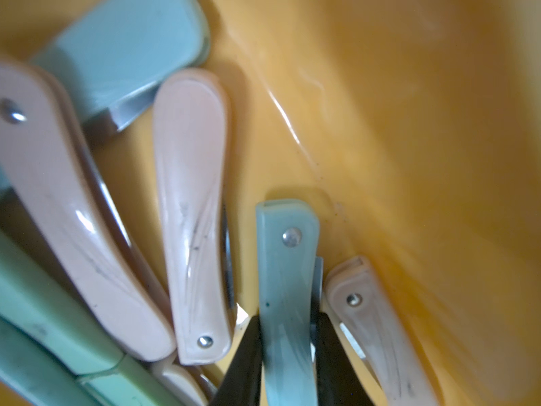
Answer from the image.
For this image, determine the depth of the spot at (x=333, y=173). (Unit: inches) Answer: Around 3.1 inches
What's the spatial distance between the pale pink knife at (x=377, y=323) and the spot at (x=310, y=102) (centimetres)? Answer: Around 8.1 centimetres
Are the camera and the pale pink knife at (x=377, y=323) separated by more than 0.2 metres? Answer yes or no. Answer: No
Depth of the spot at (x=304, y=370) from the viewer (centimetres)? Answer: Around 8.6 centimetres
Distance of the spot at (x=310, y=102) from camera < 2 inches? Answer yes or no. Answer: No
